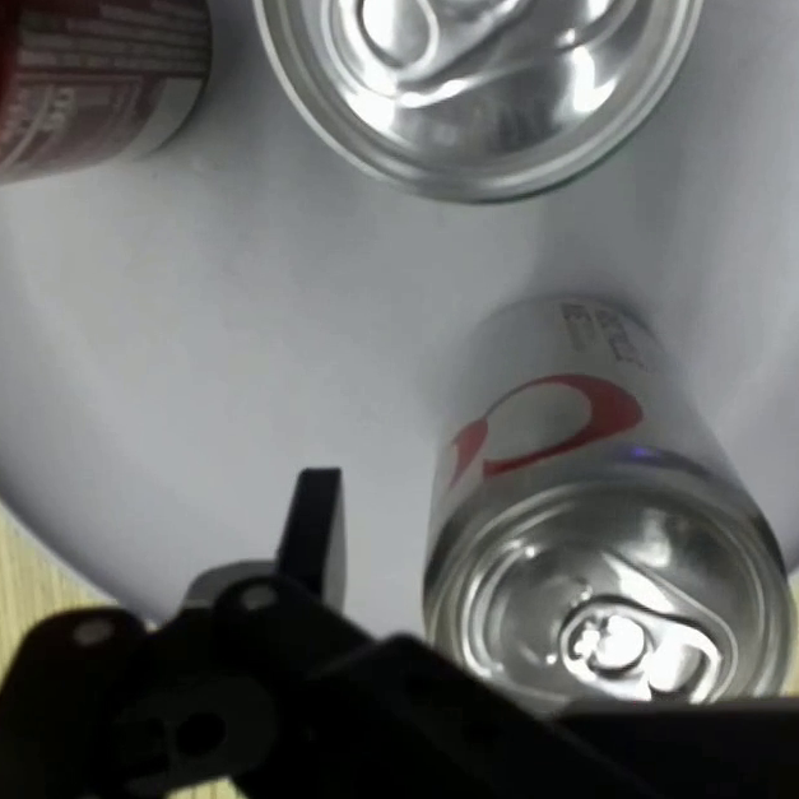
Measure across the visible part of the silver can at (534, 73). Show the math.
Actual size: about 4.9 cm
Edge pixels: (278, 73), (676, 73)
Apparent size = 676 - 278 = 398 px
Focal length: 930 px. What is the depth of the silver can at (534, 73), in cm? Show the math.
Distance from the camera = focal length * actual size / apparent size = 930 * 4.9 / 398 = 11.4 cm
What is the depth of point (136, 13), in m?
0.168
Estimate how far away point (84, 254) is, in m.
0.233
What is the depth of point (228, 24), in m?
0.213
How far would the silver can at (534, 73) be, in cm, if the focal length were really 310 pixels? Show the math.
Distance from the camera = focal length * actual size / apparent size = 310 * 4.9 / 398 = 3.8 cm
